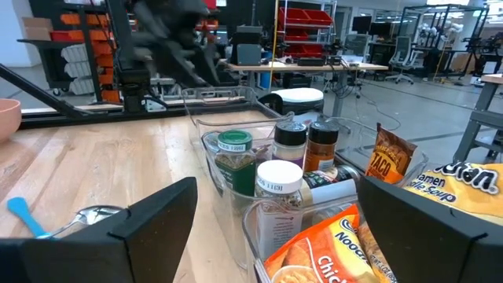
Seen from the reverse side of a transparent slide of this photo, which side of the silver spoon at (95, 213) is the blue spoon at (16, 203) on: left or right? right
To get the silver spoon at (95, 213) sliding toward the blue spoon at (16, 203), which side of it do I hit, left or right, camera view? right
